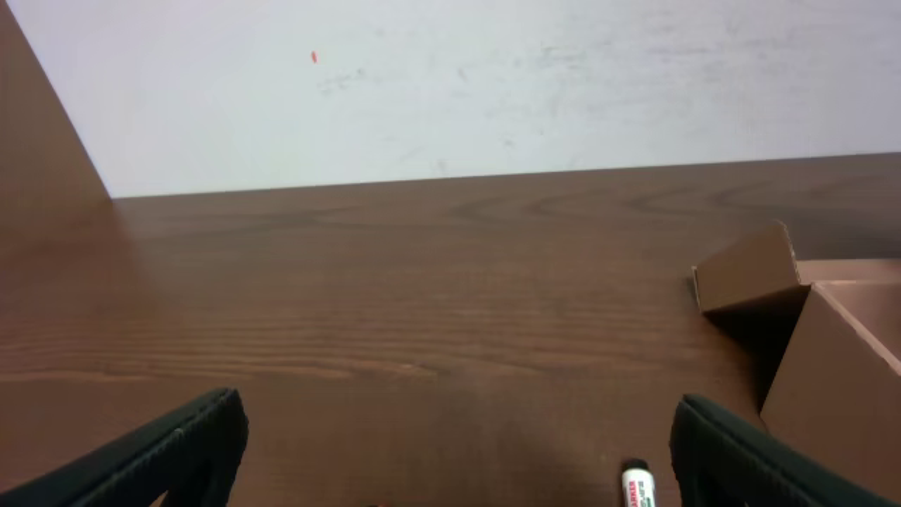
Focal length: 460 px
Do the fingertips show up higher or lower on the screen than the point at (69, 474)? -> higher
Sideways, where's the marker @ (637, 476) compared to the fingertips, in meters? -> right 0.096
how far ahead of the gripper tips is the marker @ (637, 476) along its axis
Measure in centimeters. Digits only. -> 9.2
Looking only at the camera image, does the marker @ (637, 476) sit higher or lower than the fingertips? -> lower
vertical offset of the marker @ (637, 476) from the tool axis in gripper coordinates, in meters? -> down 0.137
